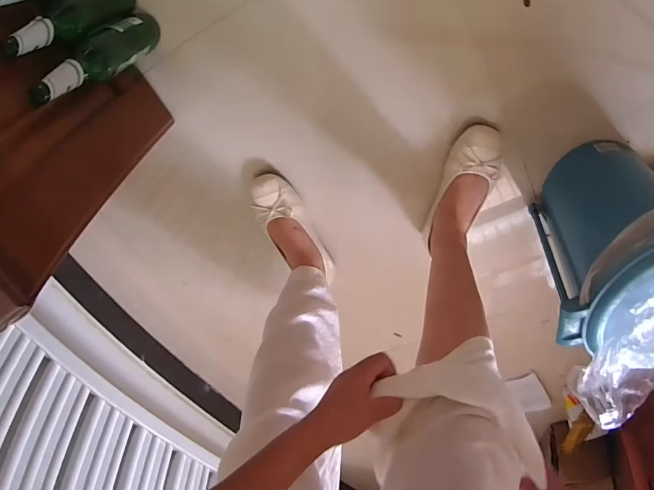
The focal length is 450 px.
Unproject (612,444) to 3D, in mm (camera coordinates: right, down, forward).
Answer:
(890, 660, 1101)

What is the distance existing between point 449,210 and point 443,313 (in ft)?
0.57

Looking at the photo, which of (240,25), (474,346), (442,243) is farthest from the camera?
(442,243)

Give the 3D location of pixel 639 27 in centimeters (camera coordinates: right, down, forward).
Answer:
(49.4, -34.8, 51.7)

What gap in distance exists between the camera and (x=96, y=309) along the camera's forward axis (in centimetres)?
97.5

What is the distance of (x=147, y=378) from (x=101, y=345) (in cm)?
14.5

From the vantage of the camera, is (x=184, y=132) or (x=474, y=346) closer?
(x=474, y=346)

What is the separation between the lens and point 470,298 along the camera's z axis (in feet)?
2.01

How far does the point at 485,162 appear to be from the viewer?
2.219ft

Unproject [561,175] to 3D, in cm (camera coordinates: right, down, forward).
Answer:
(39.7, -11.6, 67.5)

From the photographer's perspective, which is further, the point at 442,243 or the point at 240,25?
the point at 442,243

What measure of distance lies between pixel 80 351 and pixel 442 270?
2.575 feet

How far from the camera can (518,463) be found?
0.42 m

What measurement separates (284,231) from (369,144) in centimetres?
21.5

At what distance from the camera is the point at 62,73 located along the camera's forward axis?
0.43 meters

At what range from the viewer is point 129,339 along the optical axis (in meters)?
1.03

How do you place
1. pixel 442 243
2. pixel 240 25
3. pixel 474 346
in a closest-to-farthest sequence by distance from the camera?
pixel 474 346, pixel 240 25, pixel 442 243

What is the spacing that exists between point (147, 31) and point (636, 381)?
37.72 inches

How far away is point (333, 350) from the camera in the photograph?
734 mm

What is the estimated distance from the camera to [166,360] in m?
1.12

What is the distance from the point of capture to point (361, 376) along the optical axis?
1.512ft

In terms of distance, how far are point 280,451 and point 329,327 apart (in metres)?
0.34

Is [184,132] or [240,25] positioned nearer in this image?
[240,25]
